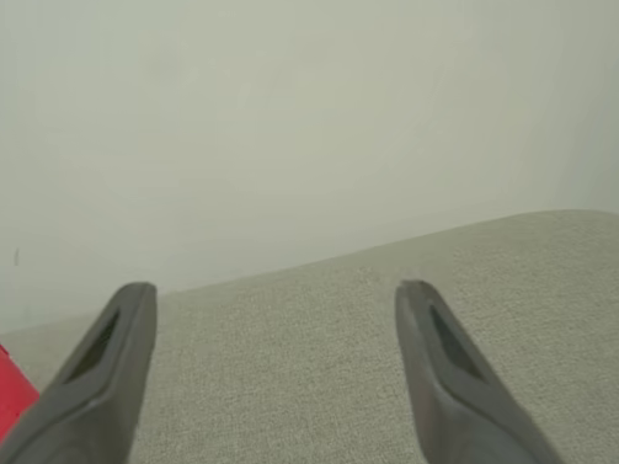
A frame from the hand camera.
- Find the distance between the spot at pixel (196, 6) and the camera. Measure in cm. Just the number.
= 52.6
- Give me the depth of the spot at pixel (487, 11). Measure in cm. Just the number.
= 56.6
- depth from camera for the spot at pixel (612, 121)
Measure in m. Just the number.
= 0.631
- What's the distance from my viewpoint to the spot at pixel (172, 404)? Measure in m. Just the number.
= 0.322
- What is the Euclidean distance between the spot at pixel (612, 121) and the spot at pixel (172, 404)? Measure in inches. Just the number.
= 21.1
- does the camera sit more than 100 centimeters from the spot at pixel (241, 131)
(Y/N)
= N
